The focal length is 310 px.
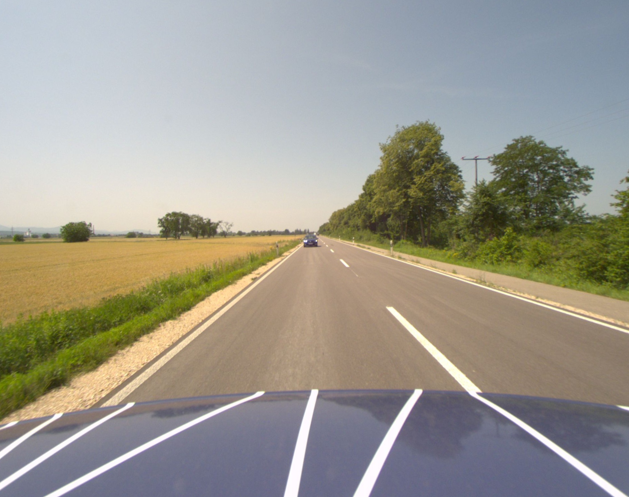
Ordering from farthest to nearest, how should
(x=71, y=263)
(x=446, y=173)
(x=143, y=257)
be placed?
(x=446, y=173), (x=143, y=257), (x=71, y=263)

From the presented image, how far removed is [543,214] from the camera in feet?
146

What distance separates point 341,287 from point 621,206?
973 centimetres

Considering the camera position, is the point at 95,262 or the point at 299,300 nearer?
the point at 299,300

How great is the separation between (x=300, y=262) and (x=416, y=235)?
3983cm

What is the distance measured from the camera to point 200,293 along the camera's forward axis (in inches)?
357

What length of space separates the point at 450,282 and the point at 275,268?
8.29 m

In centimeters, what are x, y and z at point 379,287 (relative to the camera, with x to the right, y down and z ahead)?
(199, 117, 940)

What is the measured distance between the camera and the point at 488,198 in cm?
2423

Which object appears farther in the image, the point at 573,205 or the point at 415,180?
the point at 573,205

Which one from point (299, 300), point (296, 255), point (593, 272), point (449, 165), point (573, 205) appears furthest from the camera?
point (573, 205)

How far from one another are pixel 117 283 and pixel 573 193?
181 feet

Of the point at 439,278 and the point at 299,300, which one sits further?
the point at 439,278

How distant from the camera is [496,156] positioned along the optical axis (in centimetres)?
4545

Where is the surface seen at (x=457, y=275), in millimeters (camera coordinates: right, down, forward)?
(6407, 1187, 13826)

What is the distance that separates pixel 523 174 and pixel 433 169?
744 inches

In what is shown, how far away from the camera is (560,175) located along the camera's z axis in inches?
1618

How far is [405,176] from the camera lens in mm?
40040

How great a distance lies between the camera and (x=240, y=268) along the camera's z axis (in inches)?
624

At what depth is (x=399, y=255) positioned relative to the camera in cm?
2624

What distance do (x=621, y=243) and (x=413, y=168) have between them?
2856 centimetres

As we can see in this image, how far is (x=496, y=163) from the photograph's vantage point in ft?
155

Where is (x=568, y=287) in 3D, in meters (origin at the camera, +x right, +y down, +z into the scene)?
(8.49, 1.30, 10.29)
